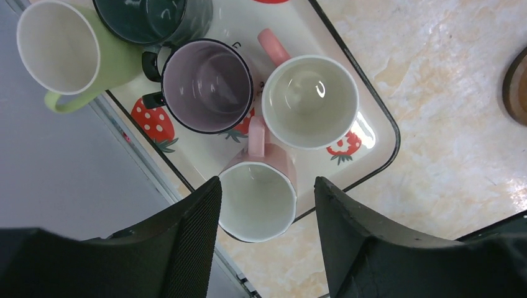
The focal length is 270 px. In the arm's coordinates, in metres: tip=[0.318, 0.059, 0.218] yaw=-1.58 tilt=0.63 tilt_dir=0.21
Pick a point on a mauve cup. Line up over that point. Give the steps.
Mauve cup: at (209, 81)
Spot straight below the gripper: (284, 144)
Offset right in the picture ≈ -0.104 m
Offset up in the picture ≈ 0.054 m
Picture right, in the arm's axes = (cos(yaw), sin(yaw)) = (cos(-1.58), sin(-1.58)) = (-0.009, -1.000)
Picture up, in the arm's axes = (-sin(yaw), cos(yaw)) = (1.000, -0.009)
Move = offset right * picture right + offset up * picture up = -0.104 * (-0.009, -1.000) + 0.054 * (1.000, -0.009) = (0.055, 0.104) m
Target = tip + move = (0.318, 0.059) + (0.055, 0.104) = (0.373, 0.163) m
Length of the move = sqrt(0.055^2 + 0.104^2) = 0.118 m
Lined up to begin with (within 0.02 m)? 0.118 >= 0.02, so no
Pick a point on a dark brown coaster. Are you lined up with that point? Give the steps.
Dark brown coaster: at (514, 83)
Spot straight below the gripper: (284, 144)
Offset right in the picture ≈ 0.240 m
Offset up in the picture ≈ 0.053 m
Picture right, in the arm's axes = (cos(yaw), sin(yaw)) = (cos(-1.58), sin(-1.58)) = (-0.009, -1.000)
Picture up, in the arm's axes = (-sin(yaw), cos(yaw)) = (1.000, -0.009)
Move = offset right * picture right + offset up * picture up = 0.240 * (-0.009, -1.000) + 0.053 * (1.000, -0.009) = (0.051, -0.240) m
Target = tip + move = (0.318, 0.059) + (0.051, -0.240) = (0.369, -0.181) m
Length of the move = sqrt(0.051^2 + (-0.240)^2) = 0.245 m
Lined up (within 0.02 m)? 0.245 >= 0.02, so no
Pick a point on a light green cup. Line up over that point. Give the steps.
Light green cup: at (79, 61)
Spot straight below the gripper: (284, 144)
Offset right in the picture ≈ -0.221 m
Offset up in the picture ≈ 0.075 m
Picture right, in the arm's axes = (cos(yaw), sin(yaw)) = (cos(-1.58), sin(-1.58)) = (-0.009, -1.000)
Picture up, in the arm's axes = (-sin(yaw), cos(yaw)) = (1.000, -0.009)
Move = offset right * picture right + offset up * picture up = -0.221 * (-0.009, -1.000) + 0.075 * (1.000, -0.009) = (0.077, 0.220) m
Target = tip + move = (0.318, 0.059) + (0.077, 0.220) = (0.395, 0.279) m
Length of the move = sqrt(0.077^2 + 0.220^2) = 0.233 m
Lined up to begin with (within 0.02 m)? 0.233 >= 0.02, so no
